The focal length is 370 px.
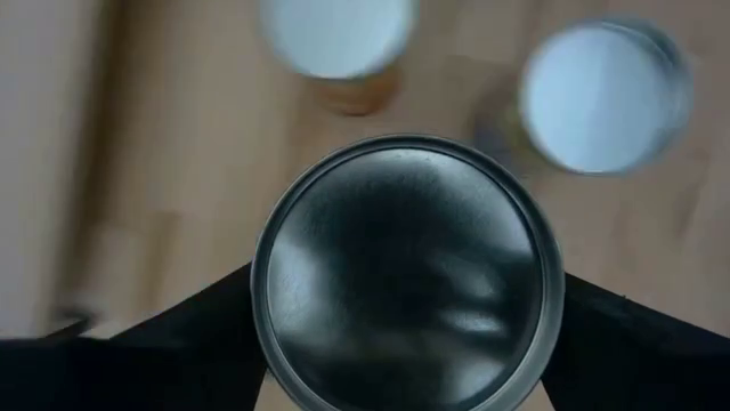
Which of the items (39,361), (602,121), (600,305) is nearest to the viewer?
(39,361)

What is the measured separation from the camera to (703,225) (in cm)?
26.2

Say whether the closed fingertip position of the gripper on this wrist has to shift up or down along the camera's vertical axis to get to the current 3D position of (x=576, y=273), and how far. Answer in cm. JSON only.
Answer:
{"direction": "down", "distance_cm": 2.9}

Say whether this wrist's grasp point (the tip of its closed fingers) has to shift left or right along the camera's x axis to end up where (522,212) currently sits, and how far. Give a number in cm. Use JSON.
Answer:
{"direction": "right", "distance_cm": 2.3}

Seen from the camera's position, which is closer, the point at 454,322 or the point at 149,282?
the point at 454,322

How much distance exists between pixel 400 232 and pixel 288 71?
0.23m

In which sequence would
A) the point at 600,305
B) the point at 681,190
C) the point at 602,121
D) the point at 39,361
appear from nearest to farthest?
1. the point at 39,361
2. the point at 600,305
3. the point at 602,121
4. the point at 681,190

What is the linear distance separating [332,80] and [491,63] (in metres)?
0.14

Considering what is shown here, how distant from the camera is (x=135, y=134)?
0.904ft

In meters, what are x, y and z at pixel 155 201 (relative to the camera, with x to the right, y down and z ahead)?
(-0.161, -0.005, 0.279)

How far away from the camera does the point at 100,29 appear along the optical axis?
22.7 centimetres

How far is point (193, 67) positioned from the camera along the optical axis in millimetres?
270

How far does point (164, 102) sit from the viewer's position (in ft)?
0.90

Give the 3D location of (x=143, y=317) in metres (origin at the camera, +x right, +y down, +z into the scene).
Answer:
(-0.176, 0.085, 0.286)

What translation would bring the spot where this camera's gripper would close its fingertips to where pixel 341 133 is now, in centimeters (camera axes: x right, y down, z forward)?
(-2.9, -7.4, 15.9)

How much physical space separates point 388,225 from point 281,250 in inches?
0.92

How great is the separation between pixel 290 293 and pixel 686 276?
12.33 inches

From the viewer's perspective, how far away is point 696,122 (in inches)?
10.11

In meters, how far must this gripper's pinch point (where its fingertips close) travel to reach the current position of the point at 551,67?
0.12

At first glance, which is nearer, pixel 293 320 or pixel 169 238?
pixel 293 320

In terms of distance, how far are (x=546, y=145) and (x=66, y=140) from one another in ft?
0.92

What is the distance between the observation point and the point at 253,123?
0.27 meters

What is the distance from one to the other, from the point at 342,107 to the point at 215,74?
0.10 m

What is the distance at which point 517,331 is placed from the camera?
0.246 feet

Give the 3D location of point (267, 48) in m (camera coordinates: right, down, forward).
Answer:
(-0.073, -0.116, 0.267)

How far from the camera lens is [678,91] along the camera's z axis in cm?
16.2

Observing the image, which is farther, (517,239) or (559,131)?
(559,131)
